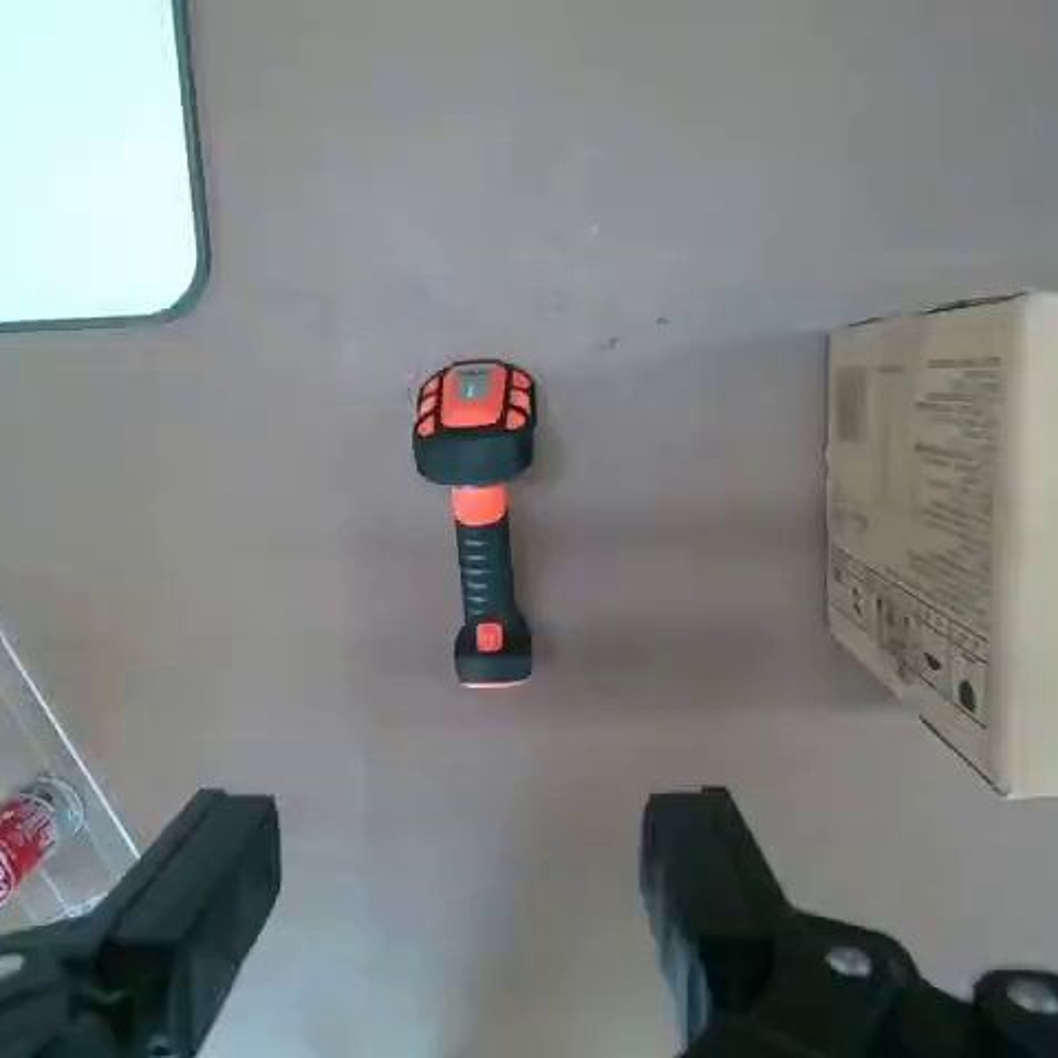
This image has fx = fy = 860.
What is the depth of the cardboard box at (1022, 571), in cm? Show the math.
Physical size ≈ 19.8 cm
Endpoints: (1022, 296), (1022, 794)
Size in pixels = 794 - 296 = 498 px
Depth = focal length × physical size / size in pixels = 860 × 19.8 / 498 = 34.2 cm
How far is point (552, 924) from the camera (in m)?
0.626
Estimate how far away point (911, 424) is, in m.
0.417
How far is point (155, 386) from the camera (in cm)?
56.2
